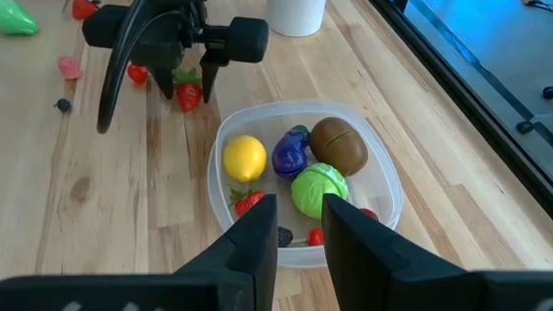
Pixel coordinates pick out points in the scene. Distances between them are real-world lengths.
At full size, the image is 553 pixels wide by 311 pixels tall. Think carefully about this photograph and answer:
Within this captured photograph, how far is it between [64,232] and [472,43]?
279.5cm

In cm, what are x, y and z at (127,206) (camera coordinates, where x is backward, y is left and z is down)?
(-31.5, 14.6, 5.0)

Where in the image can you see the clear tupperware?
[387, 186]

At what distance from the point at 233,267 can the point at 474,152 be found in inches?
16.58

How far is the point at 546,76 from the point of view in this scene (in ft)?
7.104

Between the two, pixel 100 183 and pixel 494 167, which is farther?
pixel 494 167

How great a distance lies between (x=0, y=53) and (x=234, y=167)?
1.312 feet

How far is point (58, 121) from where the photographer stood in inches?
14.71

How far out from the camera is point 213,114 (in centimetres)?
40.1

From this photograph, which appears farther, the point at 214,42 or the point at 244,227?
the point at 214,42

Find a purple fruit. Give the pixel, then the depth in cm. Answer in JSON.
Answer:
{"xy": [290, 151], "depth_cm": 31.9}

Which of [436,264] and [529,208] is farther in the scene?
[529,208]

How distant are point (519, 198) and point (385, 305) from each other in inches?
15.39

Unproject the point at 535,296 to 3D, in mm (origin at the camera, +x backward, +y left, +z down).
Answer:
(-36, -29, 16)

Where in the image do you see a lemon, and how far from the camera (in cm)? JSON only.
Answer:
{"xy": [244, 157], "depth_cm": 31.1}

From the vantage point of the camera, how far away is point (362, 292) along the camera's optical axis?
0.232 feet

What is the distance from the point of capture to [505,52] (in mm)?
2322

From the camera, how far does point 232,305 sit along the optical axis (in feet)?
0.142

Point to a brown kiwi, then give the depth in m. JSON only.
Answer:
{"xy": [338, 144], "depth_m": 0.318}

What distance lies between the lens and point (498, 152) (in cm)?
39.7

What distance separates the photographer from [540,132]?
180.2 cm

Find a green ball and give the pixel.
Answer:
(318, 188)
